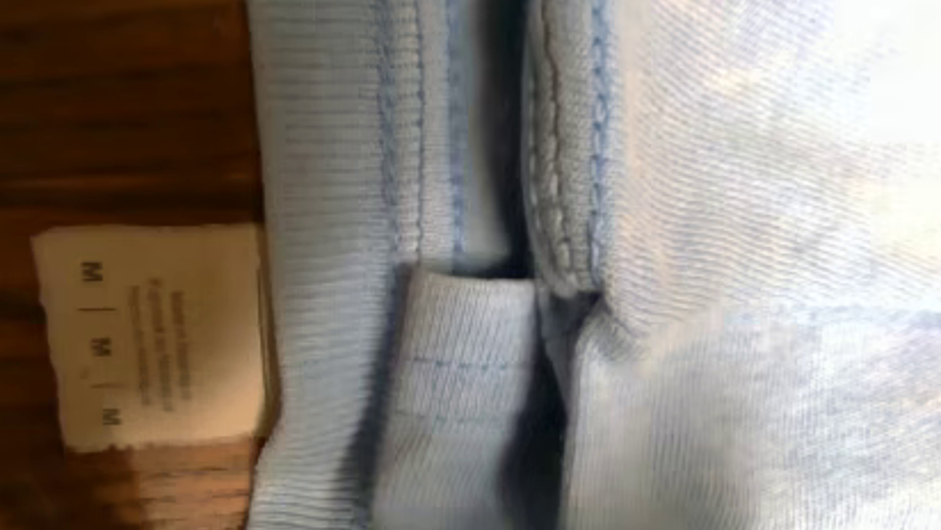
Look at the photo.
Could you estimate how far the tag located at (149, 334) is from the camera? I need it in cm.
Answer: About 8.5 cm from the camera.
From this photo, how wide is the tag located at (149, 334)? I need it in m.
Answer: Maybe 0.024 m.
